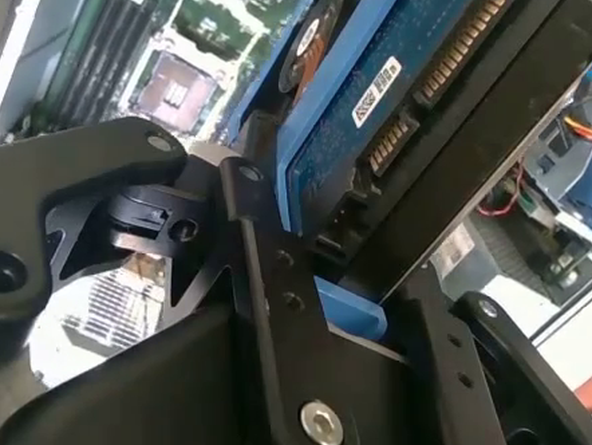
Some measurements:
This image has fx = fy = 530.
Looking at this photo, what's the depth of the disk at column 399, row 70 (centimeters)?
9.9 cm from the camera.

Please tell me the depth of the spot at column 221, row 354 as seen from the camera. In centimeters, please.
7.7 cm, roughly.

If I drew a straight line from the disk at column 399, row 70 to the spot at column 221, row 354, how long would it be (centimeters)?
approx 6.1 cm

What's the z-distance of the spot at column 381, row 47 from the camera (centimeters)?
The camera is 10.8 cm from the spot at column 381, row 47.

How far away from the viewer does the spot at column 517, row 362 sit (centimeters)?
About 10.5 cm from the camera.

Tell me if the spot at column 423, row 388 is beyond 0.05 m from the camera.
yes

